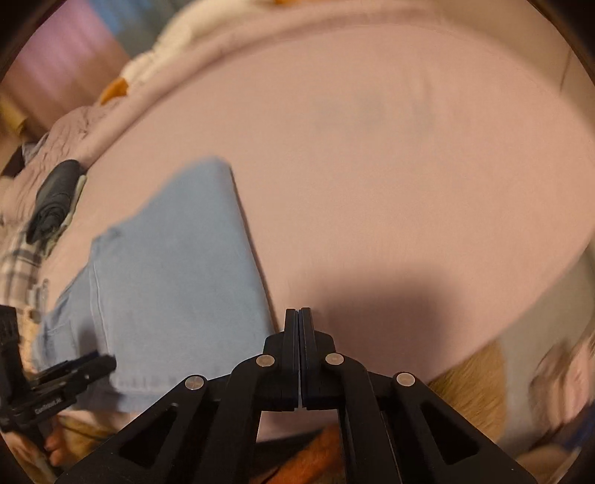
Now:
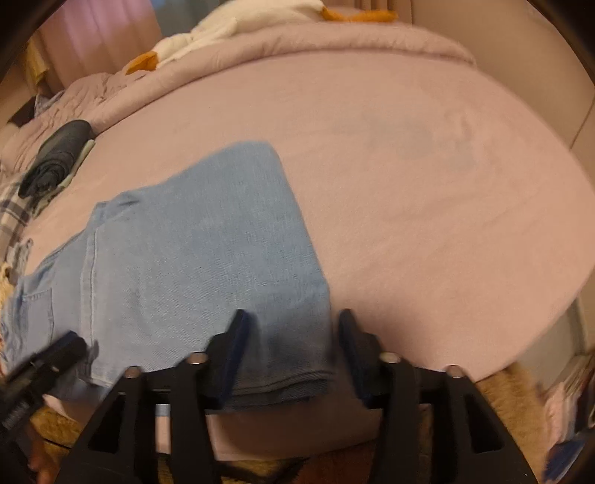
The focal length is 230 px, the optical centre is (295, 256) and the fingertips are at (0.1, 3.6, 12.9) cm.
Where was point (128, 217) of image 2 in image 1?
[116, 249]
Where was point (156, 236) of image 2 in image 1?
[137, 263]
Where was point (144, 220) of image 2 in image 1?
[127, 250]
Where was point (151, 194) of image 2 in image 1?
[129, 225]
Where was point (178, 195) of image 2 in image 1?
[148, 223]
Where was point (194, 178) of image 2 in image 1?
[154, 207]
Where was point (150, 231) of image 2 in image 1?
[133, 259]
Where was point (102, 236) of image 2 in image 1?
[100, 268]
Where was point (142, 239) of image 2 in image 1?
[128, 266]
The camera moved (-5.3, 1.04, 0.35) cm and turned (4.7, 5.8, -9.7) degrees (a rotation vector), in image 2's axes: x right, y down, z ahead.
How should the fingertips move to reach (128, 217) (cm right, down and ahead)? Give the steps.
Match in image 1: (116, 249)
Lens distortion: too large to triangulate
Depth by eye ≈ 16.2 cm
Right of the camera ≈ -14.8 cm
Down from the camera ≈ -3.4 cm
From the fingertips = (right, down, depth) − fingertips = (-14.8, -3.4, 16.2) − (0.1, 3.6, 12.9) = (-14.9, -7.0, 3.3) cm
If I closed now, would that point be between the fingertips? no
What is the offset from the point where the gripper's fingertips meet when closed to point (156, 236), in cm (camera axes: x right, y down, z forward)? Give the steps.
Match in image 1: (137, 263)
Lens distortion: too large to triangulate
Depth by eye ≈ 14.6 cm
Right of the camera ≈ -10.2 cm
Down from the camera ≈ -1.4 cm
From the fingertips = (right, down, depth) − fingertips = (-10.2, -1.4, 14.6) − (0.1, 3.6, 12.9) = (-10.3, -5.0, 1.7) cm
If I closed now, would that point be between the fingertips? no
